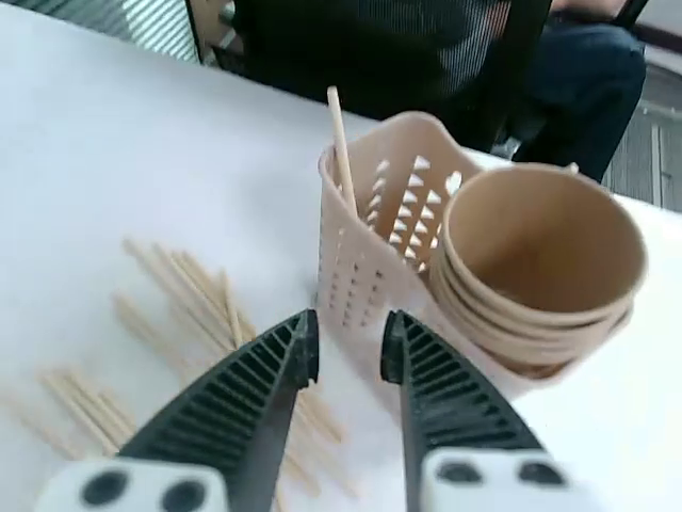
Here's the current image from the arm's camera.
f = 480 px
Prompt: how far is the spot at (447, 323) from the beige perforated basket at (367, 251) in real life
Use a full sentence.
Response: The straight-line distance between the beige perforated basket at (367, 251) and the spot at (447, 323) is 0.052 m.

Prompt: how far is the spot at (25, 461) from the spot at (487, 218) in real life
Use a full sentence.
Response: The straight-line distance between the spot at (487, 218) and the spot at (25, 461) is 0.302 m.

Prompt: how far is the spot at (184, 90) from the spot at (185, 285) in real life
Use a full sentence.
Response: The straight-line distance between the spot at (185, 285) and the spot at (184, 90) is 0.218 m.

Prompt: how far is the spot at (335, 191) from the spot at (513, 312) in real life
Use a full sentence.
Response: The straight-line distance between the spot at (513, 312) and the spot at (335, 191) is 0.097 m.

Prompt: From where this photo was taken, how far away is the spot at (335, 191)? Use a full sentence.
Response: From the lens, the spot at (335, 191) is about 0.221 m away.

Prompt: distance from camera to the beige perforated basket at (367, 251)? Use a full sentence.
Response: In camera coordinates, the beige perforated basket at (367, 251) has a depth of 0.225 m.

